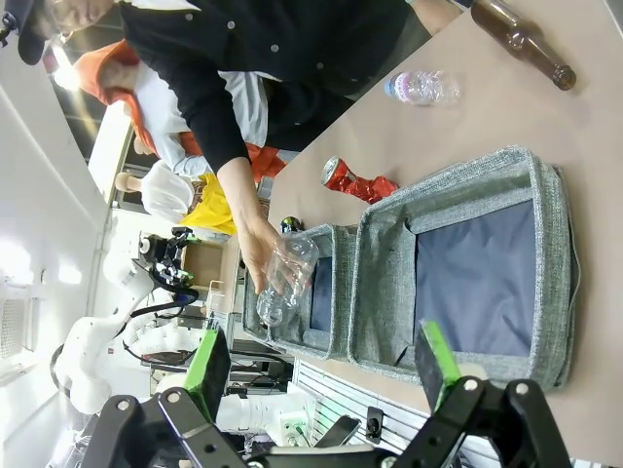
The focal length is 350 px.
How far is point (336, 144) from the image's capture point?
825 mm

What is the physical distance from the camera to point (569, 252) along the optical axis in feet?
0.84

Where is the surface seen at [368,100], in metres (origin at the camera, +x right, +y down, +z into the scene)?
(0.120, -0.298, 0.705)

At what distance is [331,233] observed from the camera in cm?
58.8

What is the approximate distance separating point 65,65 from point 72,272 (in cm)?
257.0

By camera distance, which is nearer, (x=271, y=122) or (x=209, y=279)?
(x=271, y=122)

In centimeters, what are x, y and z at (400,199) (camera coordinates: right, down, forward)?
(11.1, -5.2, 43.0)

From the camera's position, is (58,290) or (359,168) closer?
(359,168)

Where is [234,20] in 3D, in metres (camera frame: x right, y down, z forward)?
(-0.153, -0.432, 0.588)

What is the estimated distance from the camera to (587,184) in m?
0.26

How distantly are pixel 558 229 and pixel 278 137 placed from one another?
48.16 inches

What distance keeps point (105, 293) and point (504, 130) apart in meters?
5.75

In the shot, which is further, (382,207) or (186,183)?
(186,183)

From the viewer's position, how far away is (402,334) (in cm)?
47.5

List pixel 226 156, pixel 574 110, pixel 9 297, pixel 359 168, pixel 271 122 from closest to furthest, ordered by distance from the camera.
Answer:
1. pixel 574 110
2. pixel 226 156
3. pixel 359 168
4. pixel 271 122
5. pixel 9 297

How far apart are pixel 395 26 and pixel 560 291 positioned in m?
0.63

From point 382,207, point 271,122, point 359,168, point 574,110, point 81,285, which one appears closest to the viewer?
point 574,110

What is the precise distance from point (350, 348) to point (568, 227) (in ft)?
1.02

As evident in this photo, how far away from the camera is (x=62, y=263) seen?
3.38 meters

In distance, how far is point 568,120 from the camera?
0.28m

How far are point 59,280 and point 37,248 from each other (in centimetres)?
83.2

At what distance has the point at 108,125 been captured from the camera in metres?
5.28

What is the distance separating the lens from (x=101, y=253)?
5019 mm
